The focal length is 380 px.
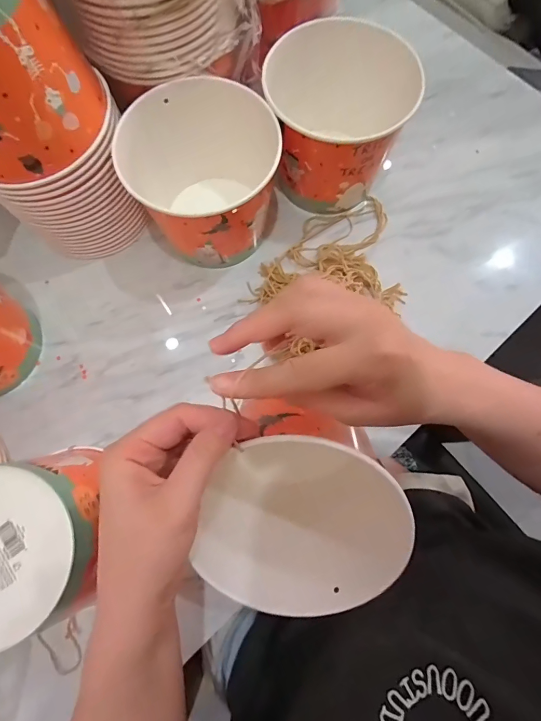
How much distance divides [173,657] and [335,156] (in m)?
0.456

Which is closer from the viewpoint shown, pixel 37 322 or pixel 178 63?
pixel 178 63

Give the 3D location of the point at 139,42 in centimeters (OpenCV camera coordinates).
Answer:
(-12.0, -29.1, 34.5)

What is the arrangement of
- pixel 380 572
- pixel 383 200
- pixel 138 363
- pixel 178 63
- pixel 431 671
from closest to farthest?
pixel 431 671 → pixel 380 572 → pixel 178 63 → pixel 138 363 → pixel 383 200

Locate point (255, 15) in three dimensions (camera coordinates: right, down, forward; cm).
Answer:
(-1.6, -36.2, 39.5)

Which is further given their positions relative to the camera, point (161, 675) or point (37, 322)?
point (37, 322)

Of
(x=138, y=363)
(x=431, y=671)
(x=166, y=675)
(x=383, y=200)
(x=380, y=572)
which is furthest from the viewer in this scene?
(x=383, y=200)

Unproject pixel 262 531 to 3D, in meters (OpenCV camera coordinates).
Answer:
(-0.008, 0.161, 0.357)

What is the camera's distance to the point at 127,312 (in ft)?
1.527

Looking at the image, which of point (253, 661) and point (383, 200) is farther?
point (383, 200)

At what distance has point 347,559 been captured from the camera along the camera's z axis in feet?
1.061

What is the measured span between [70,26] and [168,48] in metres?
0.093

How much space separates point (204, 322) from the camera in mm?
465

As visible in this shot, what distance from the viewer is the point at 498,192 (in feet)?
1.680

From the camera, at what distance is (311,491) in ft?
1.260

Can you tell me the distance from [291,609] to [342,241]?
15.85 inches

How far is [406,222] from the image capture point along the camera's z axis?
0.498 meters

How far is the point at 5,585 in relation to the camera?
0.287m

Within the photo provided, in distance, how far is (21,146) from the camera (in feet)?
1.064

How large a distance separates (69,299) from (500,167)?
60.2cm

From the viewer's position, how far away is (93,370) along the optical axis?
1.475 feet

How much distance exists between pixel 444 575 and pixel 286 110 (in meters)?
0.548

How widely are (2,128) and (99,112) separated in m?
0.090
